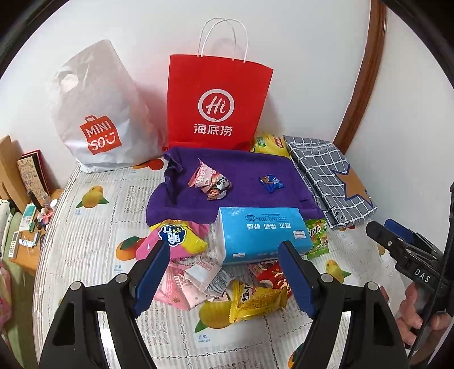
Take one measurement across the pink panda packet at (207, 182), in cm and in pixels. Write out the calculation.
Real size ≈ 7.8 cm
Edges: (193, 173), (226, 194)
Apparent size = √((226 - 193)² + (194 - 173)²) = 39 px
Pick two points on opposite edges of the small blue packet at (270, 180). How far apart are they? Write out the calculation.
Real size ≈ 4.4 cm
Edges: (266, 175), (277, 189)
Apparent size = √((277 - 266)² + (189 - 175)²) = 18 px
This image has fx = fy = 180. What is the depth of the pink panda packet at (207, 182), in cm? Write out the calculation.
Distance from the camera = focal length · real size / apparent size = 180 · 7.8 / 39 = 36.0 cm
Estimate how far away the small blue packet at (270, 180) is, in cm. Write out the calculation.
Distance from the camera = focal length · real size / apparent size = 180 · 4.4 / 18 = 44.0 cm
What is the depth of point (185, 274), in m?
0.22
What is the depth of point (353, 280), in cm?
27.1
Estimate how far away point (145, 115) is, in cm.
35.0
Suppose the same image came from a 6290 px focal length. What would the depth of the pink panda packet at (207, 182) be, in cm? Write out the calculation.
Distance from the camera = focal length · real size / apparent size = 6290 · 7.8 / 39 = 1258.0 cm
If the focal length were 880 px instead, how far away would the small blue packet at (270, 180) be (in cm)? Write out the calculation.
Distance from the camera = focal length · real size / apparent size = 880 · 4.4 / 18 = 215.1 cm
